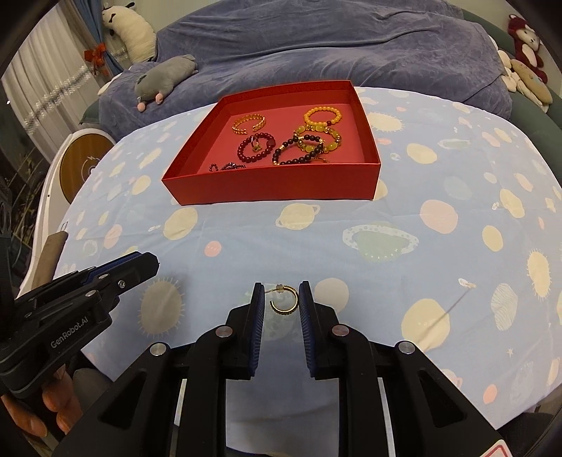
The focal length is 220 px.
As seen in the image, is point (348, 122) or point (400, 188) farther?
point (348, 122)

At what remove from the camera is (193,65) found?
3.041ft

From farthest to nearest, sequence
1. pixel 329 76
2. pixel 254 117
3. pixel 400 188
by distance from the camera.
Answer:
pixel 329 76 → pixel 254 117 → pixel 400 188

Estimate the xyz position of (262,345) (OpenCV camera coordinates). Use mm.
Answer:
(-16, 88, 161)

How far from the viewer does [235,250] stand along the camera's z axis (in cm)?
21.3

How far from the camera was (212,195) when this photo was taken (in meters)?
0.241

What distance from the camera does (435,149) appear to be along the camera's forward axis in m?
0.237

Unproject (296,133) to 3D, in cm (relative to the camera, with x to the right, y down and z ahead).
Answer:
(2.1, -14.9, 28.9)

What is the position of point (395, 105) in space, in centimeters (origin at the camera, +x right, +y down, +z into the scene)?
(21.2, -24.5, 31.4)

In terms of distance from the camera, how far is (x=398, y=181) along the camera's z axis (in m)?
0.219

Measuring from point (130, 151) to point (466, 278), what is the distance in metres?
0.700

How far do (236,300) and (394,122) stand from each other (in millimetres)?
340

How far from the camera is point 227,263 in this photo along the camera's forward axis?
0.208 metres

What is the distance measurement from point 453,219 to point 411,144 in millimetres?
131

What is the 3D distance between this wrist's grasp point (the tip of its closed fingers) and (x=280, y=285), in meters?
0.049

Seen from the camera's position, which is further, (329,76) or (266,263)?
(329,76)

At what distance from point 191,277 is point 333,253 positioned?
0.465ft

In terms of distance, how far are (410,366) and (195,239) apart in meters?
0.229

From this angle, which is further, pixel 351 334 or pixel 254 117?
pixel 254 117

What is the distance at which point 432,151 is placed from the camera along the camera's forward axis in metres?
0.236

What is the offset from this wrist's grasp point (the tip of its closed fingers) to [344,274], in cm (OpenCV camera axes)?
(5.2, -0.4, 5.0)

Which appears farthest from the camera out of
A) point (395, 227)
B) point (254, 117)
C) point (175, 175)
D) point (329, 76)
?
point (329, 76)

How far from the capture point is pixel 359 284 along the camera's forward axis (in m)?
0.171

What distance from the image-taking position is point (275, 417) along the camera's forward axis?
0.125 m

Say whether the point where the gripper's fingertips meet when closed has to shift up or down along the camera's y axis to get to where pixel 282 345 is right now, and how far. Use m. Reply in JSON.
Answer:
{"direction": "down", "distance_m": 0.050}

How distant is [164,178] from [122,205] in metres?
0.168

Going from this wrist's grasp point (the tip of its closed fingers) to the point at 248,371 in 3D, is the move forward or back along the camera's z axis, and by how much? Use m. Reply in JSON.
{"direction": "back", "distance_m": 0.064}
